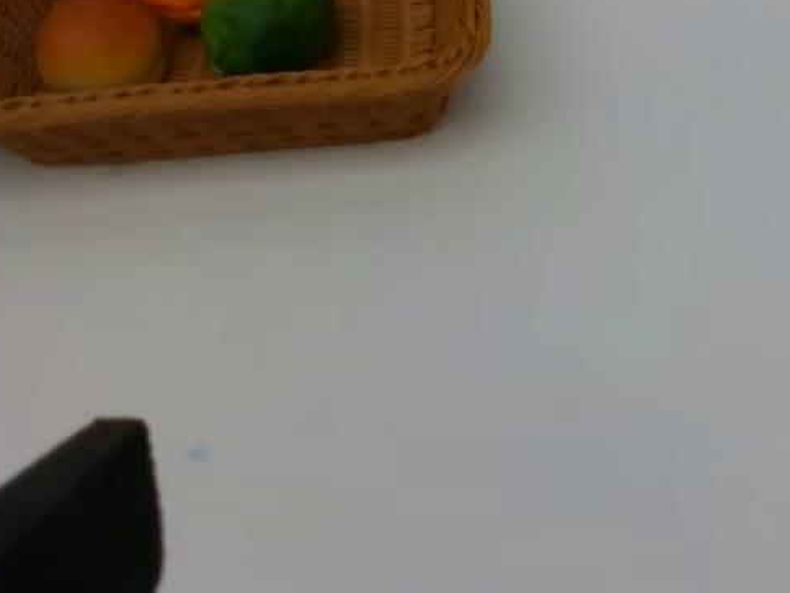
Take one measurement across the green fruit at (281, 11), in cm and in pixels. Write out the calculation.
Physical span ≈ 7.3 cm
Edge pixels: (202, 19), (335, 7)
Span in the image = √((335 - 202)² + (19 - 7)²) = 134 px
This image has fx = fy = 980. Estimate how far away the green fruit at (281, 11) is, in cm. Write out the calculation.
Distance = focal length × physical span / span in the image = 980 × 7.3 / 134 = 53.4 cm
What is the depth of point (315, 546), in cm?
39.1
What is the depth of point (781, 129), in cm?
53.7
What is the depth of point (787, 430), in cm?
41.2
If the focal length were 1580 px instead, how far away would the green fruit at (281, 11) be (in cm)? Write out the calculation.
Distance = focal length × physical span / span in the image = 1580 × 7.3 / 134 = 86.1 cm
